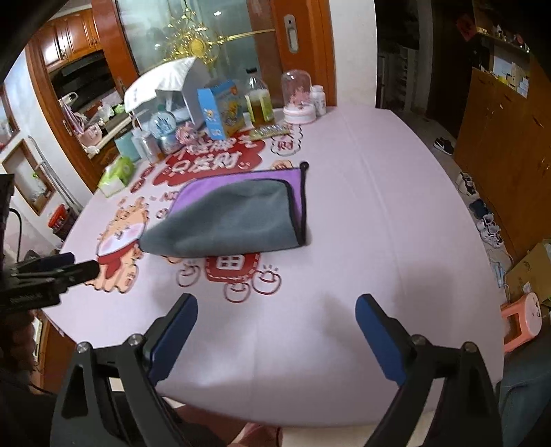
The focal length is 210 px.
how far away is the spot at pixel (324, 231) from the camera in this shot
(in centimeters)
That's 33.1 centimeters.
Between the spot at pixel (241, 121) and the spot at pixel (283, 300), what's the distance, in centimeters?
Around 59.4 centimeters.
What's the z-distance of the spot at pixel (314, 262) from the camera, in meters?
It's 0.302 meters away.
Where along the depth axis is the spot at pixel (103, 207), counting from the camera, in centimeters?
About 51.5 centimeters from the camera.
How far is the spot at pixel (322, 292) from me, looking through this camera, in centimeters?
Depth: 27.2 centimeters.
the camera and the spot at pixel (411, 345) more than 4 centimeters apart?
yes
